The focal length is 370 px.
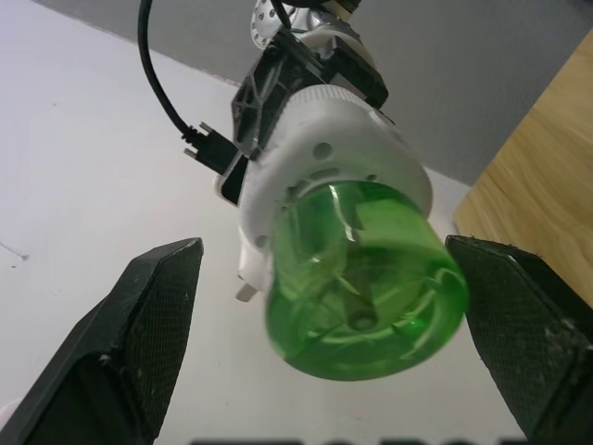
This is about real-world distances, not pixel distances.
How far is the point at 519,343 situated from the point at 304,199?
58 millimetres

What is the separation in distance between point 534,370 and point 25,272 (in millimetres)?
324

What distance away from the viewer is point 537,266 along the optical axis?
72 millimetres

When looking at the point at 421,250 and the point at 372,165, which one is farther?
the point at 372,165

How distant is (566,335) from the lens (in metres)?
0.060

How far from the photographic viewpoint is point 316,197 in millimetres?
95

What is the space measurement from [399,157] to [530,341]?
54 millimetres

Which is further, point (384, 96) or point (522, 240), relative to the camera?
point (522, 240)

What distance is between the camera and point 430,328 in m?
0.083

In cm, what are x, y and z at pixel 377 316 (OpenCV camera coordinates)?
(1.8, 2.1, 8.0)

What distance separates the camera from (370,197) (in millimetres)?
90

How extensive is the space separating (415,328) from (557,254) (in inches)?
13.57

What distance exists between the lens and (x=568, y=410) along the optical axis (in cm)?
6.2

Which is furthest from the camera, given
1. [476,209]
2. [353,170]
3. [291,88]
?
[476,209]

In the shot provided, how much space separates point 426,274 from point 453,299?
0.034 ft

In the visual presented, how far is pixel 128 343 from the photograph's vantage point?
0.060 m

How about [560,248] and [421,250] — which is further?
[560,248]

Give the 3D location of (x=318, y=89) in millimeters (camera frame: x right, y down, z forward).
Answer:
(7, -42, 116)

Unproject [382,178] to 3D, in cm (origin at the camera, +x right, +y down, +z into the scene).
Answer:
(2.4, -1.2, 10.4)

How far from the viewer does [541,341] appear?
2.58 inches

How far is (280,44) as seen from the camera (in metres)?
0.139

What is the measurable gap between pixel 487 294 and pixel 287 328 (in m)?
0.045

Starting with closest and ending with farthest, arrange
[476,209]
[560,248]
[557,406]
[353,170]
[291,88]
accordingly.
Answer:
[557,406] < [353,170] < [291,88] < [560,248] < [476,209]
